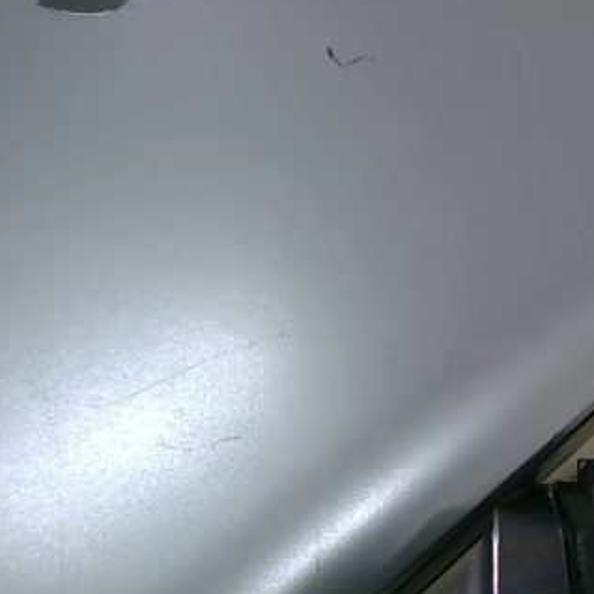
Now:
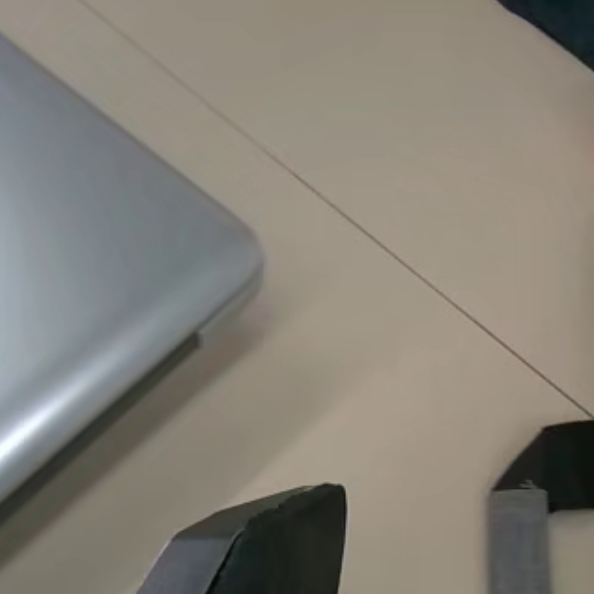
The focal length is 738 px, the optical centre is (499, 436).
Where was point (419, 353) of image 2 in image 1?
out of view
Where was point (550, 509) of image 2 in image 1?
out of view
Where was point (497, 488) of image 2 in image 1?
out of view
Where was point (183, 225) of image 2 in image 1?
out of view
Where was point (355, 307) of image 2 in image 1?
out of view
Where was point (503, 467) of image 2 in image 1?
out of view
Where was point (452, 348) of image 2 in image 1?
out of view
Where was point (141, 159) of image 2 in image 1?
out of view
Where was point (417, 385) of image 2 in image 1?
out of view
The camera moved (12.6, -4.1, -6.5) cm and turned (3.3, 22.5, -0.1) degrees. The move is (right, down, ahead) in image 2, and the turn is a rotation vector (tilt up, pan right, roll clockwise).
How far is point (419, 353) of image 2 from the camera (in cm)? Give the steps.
In image 1: out of view, so can't triangulate
Depth ≈ 26.0 cm
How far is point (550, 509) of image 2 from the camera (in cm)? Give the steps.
In image 1: out of view, so can't triangulate
Depth ≈ 23.8 cm
